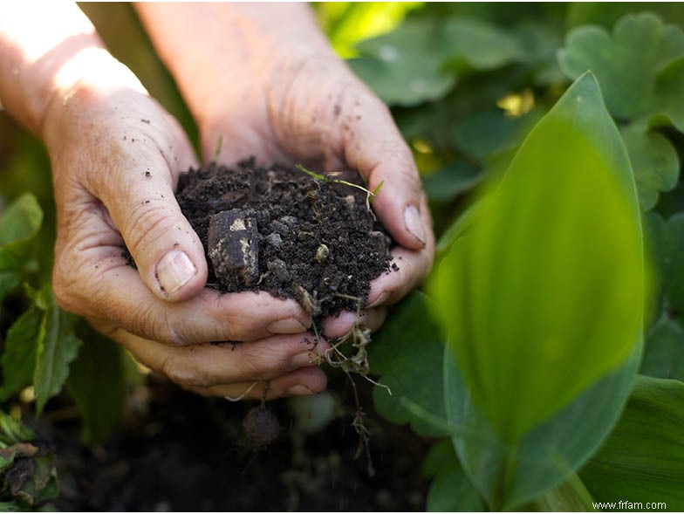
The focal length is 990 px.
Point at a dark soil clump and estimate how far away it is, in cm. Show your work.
Pixel: (286, 234)
Endpoints: (176, 194), (386, 270)
Span in pixels = sqrt((386 - 176)^2 + (270 - 194)^2) = 223 px
Physical span ≈ 10.8 cm
Depth = focal length * physical span / span in pixels = 990 * 10.8 / 223 = 47.9 cm
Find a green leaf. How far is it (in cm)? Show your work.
Pixel: (549, 270)
Endpoints: (504, 441), (593, 79)
Span in pixels = sqrt((593 - 504)^2 + (441 - 79)^2) = 373 px
Physical span ≈ 13.4 cm
Depth = focal length * physical span / span in pixels = 990 * 13.4 / 373 = 35.6 cm
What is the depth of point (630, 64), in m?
0.579
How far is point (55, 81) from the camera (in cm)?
55.5
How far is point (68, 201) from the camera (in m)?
0.520
